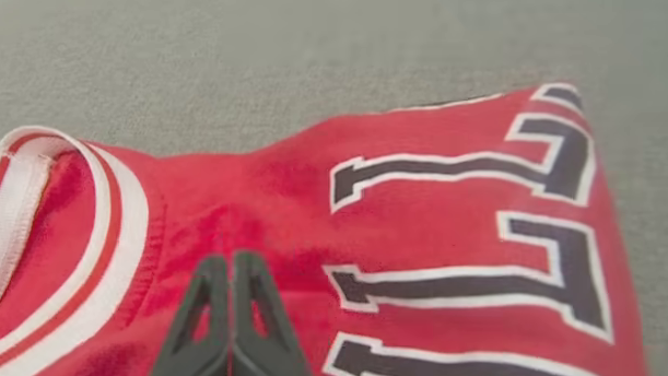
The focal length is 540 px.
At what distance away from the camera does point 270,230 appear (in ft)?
0.45

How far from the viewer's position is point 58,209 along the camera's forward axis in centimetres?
17.3

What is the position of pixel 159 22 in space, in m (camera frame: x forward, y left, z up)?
(0.301, 0.101, 0.097)

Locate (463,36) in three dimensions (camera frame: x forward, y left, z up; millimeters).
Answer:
(218, -48, 58)

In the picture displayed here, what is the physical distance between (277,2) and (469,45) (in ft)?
0.35

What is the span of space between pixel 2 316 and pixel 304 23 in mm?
178

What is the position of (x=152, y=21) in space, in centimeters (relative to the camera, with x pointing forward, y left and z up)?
(30.2, 10.6, 9.9)

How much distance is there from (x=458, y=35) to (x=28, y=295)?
0.591 feet

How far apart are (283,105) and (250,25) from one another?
2.86 inches

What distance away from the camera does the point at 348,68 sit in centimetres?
22.0

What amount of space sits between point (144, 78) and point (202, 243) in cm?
14.8

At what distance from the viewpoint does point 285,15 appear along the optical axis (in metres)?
0.26

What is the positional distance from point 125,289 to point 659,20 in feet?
0.63

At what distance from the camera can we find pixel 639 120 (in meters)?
0.17

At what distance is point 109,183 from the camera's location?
15.8 cm

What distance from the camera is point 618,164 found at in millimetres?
167

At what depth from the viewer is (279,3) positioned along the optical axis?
27.3 centimetres

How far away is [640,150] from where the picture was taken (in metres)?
0.17
